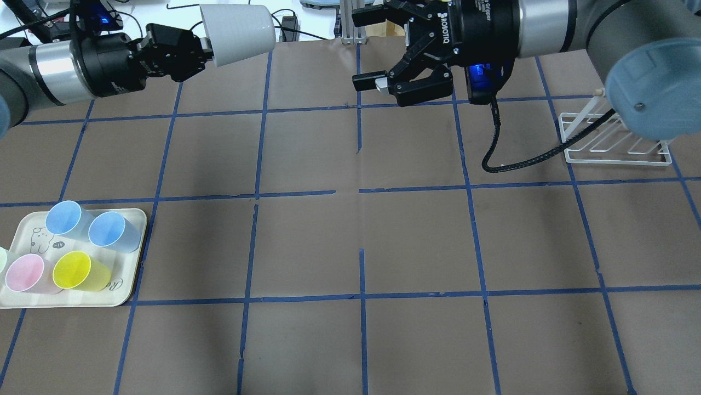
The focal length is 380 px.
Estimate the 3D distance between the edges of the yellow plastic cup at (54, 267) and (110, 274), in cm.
9.9
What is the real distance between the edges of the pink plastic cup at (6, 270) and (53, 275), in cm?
10.0
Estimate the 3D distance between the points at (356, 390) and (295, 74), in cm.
78.0
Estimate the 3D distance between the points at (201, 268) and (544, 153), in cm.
81.9
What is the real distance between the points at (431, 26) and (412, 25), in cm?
2.0
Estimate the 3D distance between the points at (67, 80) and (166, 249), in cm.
46.4
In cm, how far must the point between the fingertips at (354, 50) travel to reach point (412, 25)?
6.9
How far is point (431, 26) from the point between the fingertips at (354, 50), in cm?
8.8
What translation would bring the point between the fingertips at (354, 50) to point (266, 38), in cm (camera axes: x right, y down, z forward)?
-11.5, -4.0, 6.5
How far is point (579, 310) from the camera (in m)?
0.751
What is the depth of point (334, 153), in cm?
92.8
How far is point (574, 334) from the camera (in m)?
0.739
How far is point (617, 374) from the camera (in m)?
0.705
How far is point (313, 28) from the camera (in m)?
1.218
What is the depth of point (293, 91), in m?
1.012
